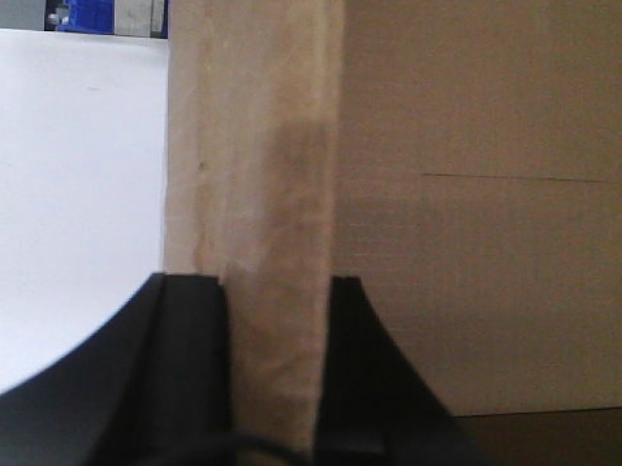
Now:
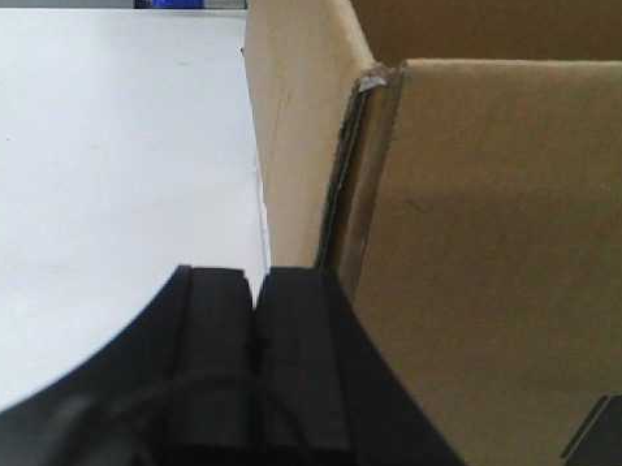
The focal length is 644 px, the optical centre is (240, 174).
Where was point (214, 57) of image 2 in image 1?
[119, 85]
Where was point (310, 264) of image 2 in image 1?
hidden
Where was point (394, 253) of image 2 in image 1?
hidden
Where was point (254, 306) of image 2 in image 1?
on the gripper
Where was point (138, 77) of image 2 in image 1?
[50, 100]
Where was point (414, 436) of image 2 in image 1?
on the gripper
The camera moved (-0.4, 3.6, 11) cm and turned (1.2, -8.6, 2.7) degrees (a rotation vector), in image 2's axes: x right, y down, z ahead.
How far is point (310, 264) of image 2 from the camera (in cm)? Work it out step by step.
Match in image 1: hidden, so can't triangulate
Depth by eye ≈ 20.3 cm
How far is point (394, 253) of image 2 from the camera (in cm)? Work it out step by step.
Match in image 1: hidden, so can't triangulate
Depth by eye ≈ 17.2 cm
